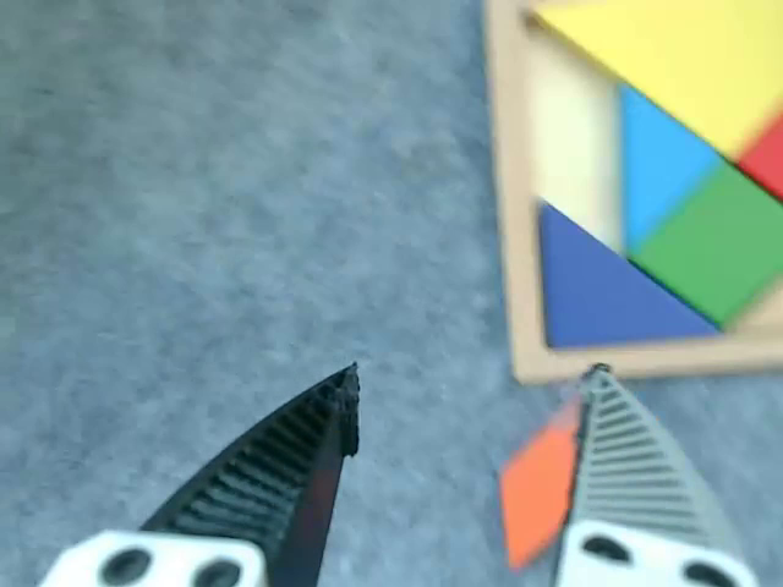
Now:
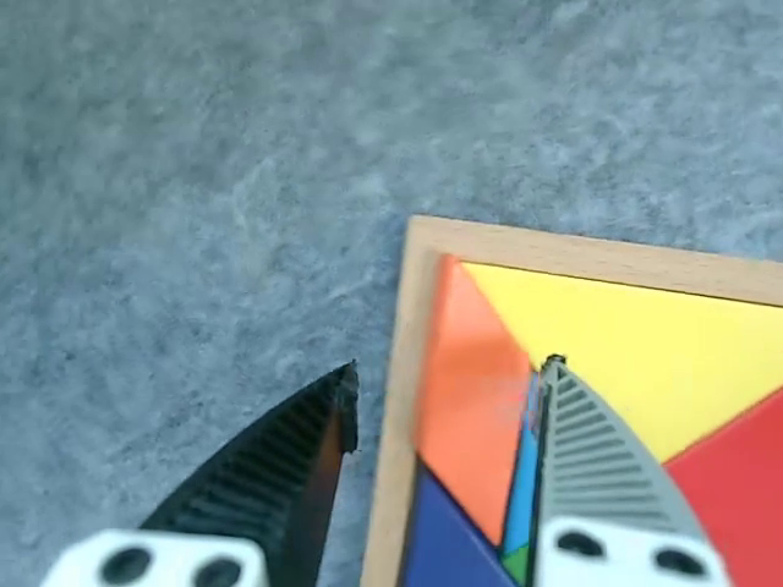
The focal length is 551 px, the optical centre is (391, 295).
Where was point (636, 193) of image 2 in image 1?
out of view
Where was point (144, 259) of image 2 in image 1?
[267, 96]
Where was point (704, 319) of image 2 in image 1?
out of view
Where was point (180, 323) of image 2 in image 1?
[308, 141]
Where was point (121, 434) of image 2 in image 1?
[285, 248]
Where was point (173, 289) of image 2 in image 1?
[295, 113]
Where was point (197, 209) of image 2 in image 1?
[298, 38]
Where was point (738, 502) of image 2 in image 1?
out of view
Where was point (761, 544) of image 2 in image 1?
out of view
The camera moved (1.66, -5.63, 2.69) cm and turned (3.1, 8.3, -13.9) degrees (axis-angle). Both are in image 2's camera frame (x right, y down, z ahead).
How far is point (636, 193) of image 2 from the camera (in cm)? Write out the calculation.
In image 1: out of view, so can't triangulate
Depth by eye ≈ 13.9 cm
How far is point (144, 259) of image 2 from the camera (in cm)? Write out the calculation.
In image 1: (267, 96)
Lens distortion: small
Without the rotation = (267, 96) rotated by (-3.1, -8.3, 13.9) degrees = (234, 88)
Shift in y = 88 - 259 = -171 px
Pixels from centre = 88 - 295 = -207 px
Depth = (focal length · move down - pixels from centre · move ahead) / shift = (551 · (-5.63) - (-207) · 2.69) / (-171) = (-3102.13 - (-556.83)) / (-171) = -2545.3 / (-171) = 14.9 cm
